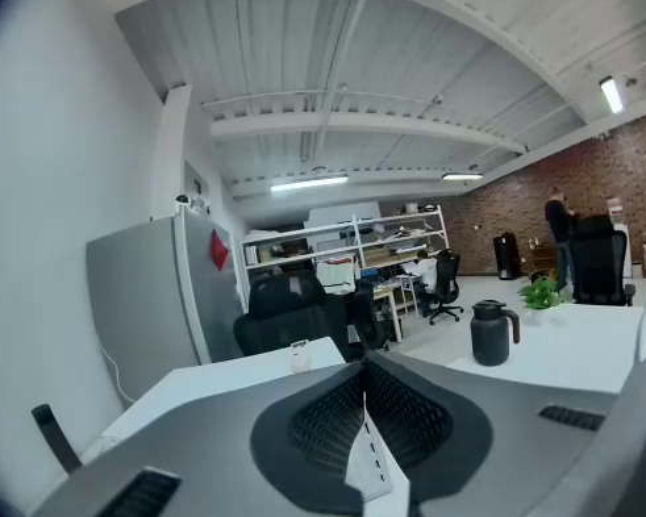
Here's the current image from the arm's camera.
Relative to the spot at pixel 524,294, the spot at pixel 459,208 is further back by 399 centimetres.
Relative to the spot at pixel 445,99, the spot at pixel 471,216 is further back by 253 centimetres.
Relative to the spot at pixel 400,112, the spot at pixel 362,232 is further back by 175 centimetres.
Measured from the camera, the spot at pixel 520,113 is 171 centimetres away.
